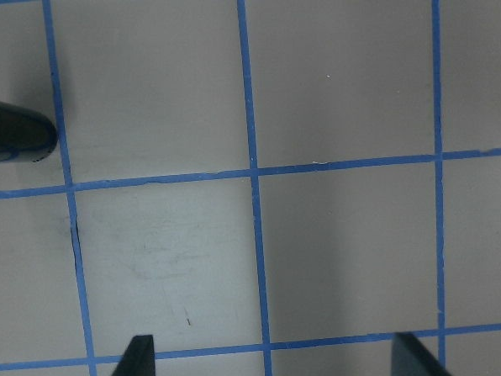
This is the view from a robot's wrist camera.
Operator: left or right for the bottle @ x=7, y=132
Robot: Left.
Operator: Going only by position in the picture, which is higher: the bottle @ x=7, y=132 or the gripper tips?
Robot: The bottle @ x=7, y=132.
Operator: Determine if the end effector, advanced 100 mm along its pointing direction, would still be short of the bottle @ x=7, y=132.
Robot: Yes.
